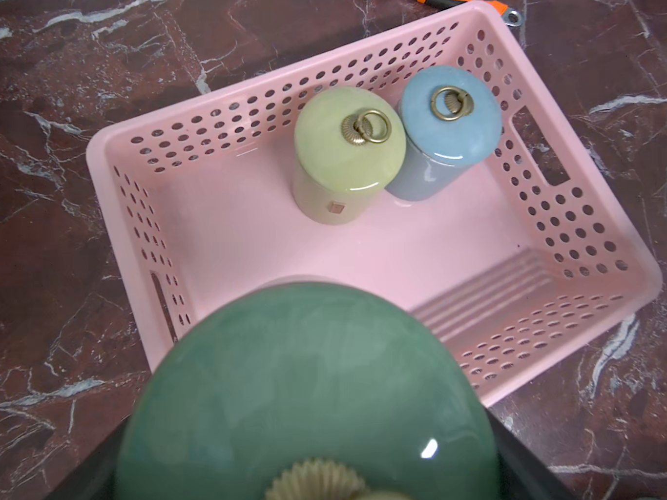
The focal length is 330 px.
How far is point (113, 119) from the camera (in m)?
0.31
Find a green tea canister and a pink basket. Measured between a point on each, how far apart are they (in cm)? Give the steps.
Green tea canister: pixel (306, 386), depth ~ 6.3 cm
Pink basket: pixel (570, 213), depth ~ 27.8 cm
Gap across the image ~ 22.5 cm
Depth gap = 27.8 - 6.3 = 21.5 cm
Straight-line distance = sqrt(gap across the image**2 + depth gap**2) = sqrt(22.5**2 + 21.5**2) = 31.1 cm
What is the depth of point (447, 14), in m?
0.28
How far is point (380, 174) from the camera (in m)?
0.23
